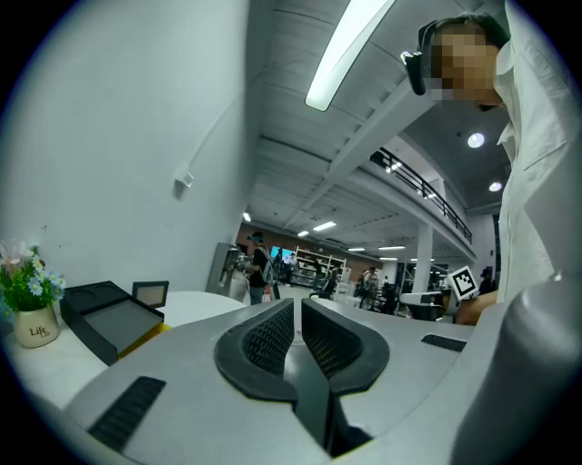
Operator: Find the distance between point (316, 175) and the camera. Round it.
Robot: 2.4 m.
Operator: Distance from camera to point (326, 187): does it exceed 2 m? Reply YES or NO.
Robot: YES.
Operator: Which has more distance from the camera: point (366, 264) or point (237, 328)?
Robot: Point (366, 264).
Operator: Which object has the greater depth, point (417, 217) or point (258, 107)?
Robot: Point (417, 217).
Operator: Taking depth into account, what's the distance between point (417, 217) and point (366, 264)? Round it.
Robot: 2.2 m.
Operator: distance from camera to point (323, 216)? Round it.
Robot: 3.6 m.
